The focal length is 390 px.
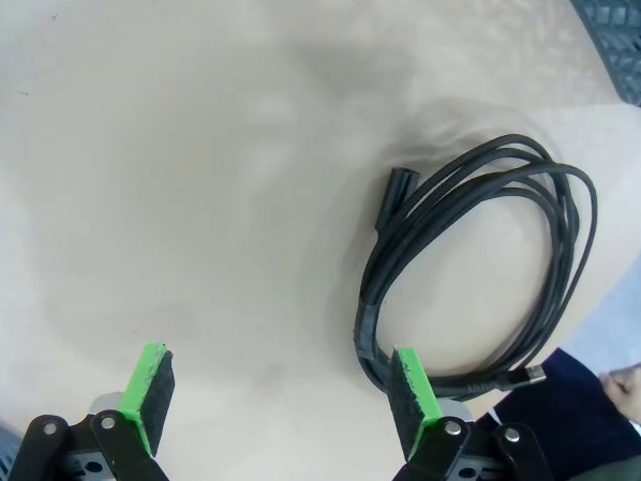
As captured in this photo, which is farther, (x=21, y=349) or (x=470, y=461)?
(x=21, y=349)

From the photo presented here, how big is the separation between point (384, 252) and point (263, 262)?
58mm

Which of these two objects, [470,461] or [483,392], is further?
[483,392]

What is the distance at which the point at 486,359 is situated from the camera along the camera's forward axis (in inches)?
9.59

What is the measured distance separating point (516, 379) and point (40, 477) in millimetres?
257

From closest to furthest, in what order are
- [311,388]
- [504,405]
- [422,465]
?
1. [422,465]
2. [311,388]
3. [504,405]

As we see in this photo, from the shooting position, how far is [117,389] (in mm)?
202

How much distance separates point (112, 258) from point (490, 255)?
0.203 metres

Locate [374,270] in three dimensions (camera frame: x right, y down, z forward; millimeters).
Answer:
(25, 14, 180)

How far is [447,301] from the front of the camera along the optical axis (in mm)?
216

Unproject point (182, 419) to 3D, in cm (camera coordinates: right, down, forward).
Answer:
(-8.7, 11.3, 21.9)

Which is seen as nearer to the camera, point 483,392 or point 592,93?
point 592,93

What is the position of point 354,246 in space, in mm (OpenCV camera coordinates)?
(17, 3, 192)

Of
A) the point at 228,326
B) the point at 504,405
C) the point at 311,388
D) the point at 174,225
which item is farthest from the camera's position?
the point at 504,405

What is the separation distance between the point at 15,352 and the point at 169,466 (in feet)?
0.447

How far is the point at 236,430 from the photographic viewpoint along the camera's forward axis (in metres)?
0.229

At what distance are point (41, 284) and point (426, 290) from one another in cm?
21.1

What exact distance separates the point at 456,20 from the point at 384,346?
18.0cm

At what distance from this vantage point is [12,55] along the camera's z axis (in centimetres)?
12.3

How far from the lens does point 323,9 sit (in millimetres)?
146

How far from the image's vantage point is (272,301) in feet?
0.643

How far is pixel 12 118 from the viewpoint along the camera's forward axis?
0.135m

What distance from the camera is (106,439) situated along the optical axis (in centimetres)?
7.5
